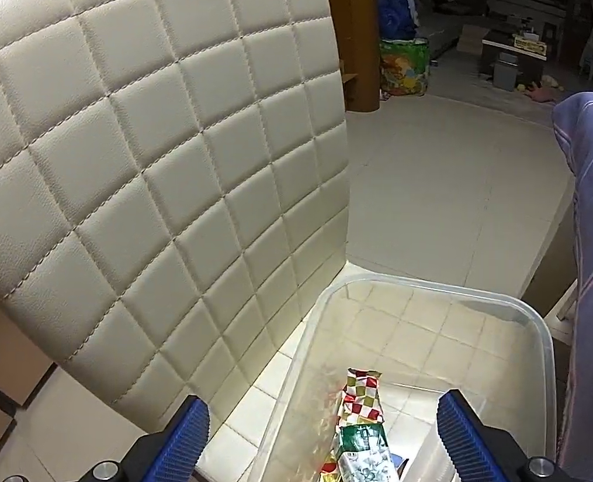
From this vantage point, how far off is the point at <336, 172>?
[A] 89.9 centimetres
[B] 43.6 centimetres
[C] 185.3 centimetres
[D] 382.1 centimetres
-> [B] 43.6 centimetres
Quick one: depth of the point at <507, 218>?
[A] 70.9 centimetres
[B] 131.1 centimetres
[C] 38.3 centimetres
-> [B] 131.1 centimetres
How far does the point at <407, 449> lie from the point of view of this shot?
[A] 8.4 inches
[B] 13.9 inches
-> [B] 13.9 inches
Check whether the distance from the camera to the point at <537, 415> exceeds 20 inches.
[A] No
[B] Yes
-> [A] No
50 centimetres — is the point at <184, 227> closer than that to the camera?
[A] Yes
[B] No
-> [A] Yes
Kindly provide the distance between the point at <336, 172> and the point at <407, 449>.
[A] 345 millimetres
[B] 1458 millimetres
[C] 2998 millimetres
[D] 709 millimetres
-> [A] 345 millimetres
